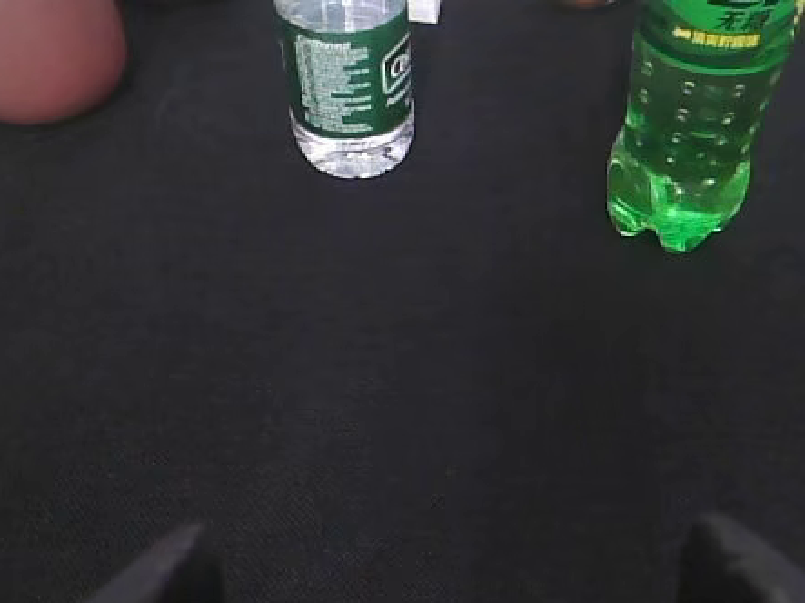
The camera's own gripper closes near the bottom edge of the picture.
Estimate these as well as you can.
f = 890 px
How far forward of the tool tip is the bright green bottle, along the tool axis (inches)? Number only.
8
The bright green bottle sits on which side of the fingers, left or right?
right
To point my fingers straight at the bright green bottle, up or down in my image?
up
